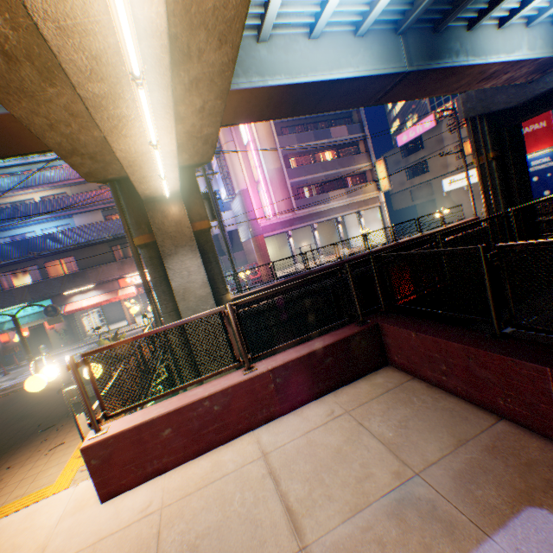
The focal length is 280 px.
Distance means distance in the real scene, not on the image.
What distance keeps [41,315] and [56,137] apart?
20735 mm

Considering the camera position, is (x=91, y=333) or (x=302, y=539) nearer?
(x=302, y=539)

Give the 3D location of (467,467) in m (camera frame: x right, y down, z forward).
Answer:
(2.16, 2.15, 3.12)

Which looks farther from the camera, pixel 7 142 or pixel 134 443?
pixel 7 142

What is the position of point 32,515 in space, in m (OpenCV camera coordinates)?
(-3.81, 3.73, 4.32)

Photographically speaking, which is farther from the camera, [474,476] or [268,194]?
[268,194]

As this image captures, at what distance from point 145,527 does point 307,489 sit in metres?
2.13

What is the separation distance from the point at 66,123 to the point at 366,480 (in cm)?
862

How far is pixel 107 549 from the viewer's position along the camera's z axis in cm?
337

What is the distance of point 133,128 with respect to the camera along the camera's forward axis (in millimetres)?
5875

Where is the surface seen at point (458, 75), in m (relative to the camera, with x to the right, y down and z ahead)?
(7.57, -8.36, 11.51)

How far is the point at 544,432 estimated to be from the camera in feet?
10.5

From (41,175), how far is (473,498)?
33.5 metres

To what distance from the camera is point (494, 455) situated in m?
3.16

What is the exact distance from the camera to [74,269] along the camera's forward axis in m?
22.7

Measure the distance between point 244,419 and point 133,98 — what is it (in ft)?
19.7

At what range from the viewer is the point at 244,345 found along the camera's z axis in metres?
5.21

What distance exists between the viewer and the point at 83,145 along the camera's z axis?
715 cm

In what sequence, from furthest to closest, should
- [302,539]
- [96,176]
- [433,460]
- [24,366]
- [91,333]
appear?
[91,333] → [24,366] → [96,176] → [433,460] → [302,539]

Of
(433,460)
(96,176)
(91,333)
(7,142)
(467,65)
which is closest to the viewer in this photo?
(433,460)

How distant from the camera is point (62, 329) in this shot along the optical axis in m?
22.6

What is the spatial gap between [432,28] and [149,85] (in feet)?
37.3

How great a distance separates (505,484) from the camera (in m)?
2.83
